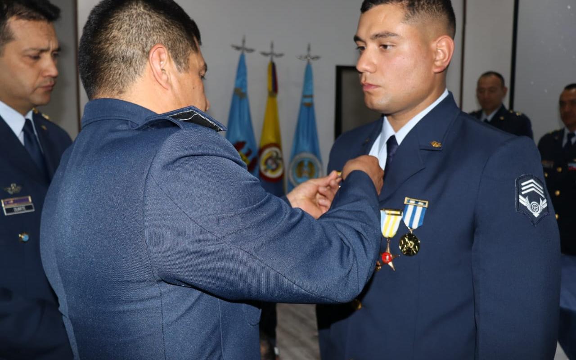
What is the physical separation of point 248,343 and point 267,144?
4210 millimetres

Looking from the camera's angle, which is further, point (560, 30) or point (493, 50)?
point (493, 50)

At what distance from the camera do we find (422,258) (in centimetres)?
126

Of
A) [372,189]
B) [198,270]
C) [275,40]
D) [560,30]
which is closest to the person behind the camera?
[198,270]

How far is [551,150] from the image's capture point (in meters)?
3.95

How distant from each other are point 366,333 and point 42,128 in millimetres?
1585

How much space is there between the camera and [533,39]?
15.5 ft

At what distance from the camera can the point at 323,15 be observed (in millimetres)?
5445

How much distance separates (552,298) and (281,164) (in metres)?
4.15

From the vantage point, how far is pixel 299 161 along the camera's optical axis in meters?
5.30

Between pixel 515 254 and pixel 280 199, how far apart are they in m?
0.63

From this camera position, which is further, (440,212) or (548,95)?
(548,95)

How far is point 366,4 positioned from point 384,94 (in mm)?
306

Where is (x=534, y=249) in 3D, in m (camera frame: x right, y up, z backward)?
(0.61, -0.17, -1.14)

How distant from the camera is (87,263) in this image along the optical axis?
90cm

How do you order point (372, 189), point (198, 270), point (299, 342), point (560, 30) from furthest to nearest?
point (560, 30)
point (299, 342)
point (372, 189)
point (198, 270)

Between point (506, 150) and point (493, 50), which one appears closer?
point (506, 150)

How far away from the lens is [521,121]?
14.3 feet

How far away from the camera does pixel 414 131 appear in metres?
1.40

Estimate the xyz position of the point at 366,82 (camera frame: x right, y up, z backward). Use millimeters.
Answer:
(245, 302, -1420)

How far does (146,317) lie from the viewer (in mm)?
885

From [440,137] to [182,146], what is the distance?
833mm

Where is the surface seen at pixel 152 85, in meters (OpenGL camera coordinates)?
(-0.31, 0.21, -1.04)
